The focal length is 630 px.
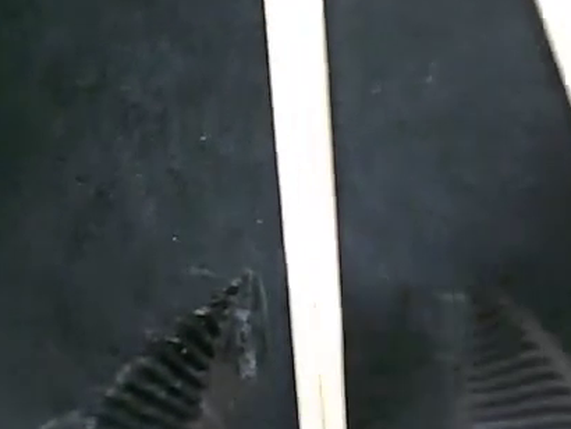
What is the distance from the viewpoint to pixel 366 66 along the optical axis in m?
0.13

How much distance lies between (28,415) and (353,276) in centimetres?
8.5

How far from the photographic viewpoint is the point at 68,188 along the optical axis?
0.441ft

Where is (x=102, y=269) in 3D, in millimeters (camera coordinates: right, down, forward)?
(-40, 12, 141)

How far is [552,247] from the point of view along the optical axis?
0.466 feet

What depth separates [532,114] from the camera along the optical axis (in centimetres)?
13.1

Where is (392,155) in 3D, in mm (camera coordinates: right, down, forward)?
(23, -13, 133)

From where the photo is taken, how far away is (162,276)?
142 millimetres

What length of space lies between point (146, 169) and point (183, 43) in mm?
27

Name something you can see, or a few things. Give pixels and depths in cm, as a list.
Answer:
- chopstick [297,134]: 13.1 cm

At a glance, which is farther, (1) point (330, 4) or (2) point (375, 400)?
(2) point (375, 400)

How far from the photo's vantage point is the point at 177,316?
0.480 ft

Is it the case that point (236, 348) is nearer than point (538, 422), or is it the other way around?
point (538, 422)

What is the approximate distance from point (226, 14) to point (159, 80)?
19 mm

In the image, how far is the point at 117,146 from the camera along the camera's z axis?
0.13m

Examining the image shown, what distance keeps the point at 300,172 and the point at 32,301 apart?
0.07m

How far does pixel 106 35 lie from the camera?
12.3cm

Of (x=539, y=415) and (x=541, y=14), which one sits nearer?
(x=539, y=415)
